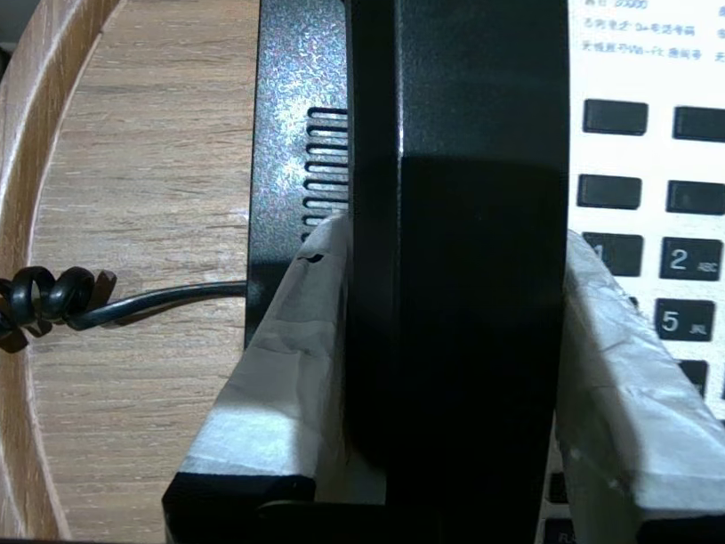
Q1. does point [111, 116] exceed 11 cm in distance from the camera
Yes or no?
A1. yes

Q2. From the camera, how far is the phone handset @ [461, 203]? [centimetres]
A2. 10.2

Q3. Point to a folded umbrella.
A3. can't see any folded umbrella

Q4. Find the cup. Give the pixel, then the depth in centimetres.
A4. cup not visible

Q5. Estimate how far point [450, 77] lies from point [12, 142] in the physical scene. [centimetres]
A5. 14.6

